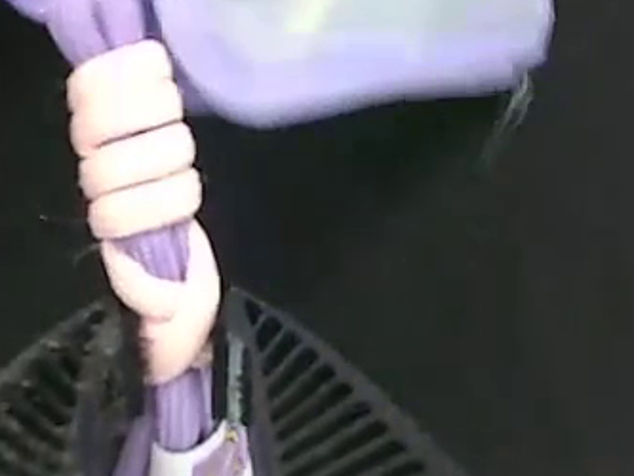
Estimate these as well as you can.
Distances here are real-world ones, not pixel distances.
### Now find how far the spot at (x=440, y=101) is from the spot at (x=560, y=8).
~2.4 inches

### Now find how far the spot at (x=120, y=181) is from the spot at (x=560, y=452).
~9.3 inches

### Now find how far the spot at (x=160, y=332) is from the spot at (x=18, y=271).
~4.6 inches

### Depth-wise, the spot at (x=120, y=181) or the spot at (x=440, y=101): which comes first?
The spot at (x=120, y=181), by the look of it.

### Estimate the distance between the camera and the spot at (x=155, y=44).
It's 5.1 inches away.

